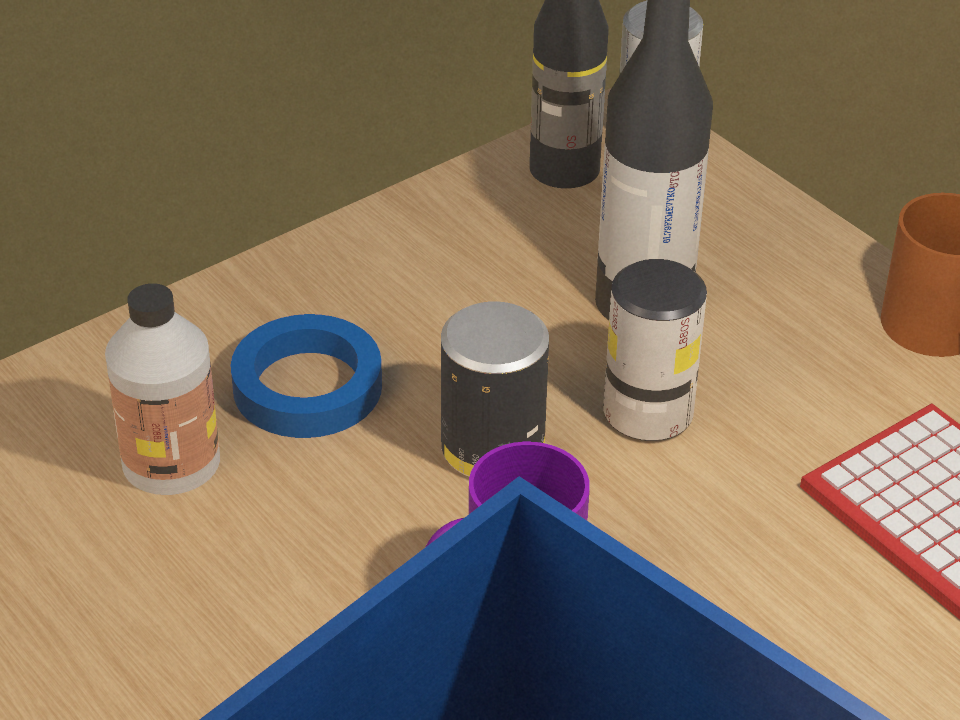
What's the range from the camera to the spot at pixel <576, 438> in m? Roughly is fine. about 1.4 m
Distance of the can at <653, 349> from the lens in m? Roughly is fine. about 1.4 m
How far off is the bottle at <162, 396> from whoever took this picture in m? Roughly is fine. about 1.3 m
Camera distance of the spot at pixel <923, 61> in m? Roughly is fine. about 3.1 m
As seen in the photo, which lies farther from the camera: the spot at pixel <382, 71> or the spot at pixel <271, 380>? the spot at pixel <382, 71>
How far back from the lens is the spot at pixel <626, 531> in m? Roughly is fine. about 1.4 m
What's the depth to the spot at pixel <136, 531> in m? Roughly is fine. about 1.4 m
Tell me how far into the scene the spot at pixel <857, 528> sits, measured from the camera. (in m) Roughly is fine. about 1.4 m
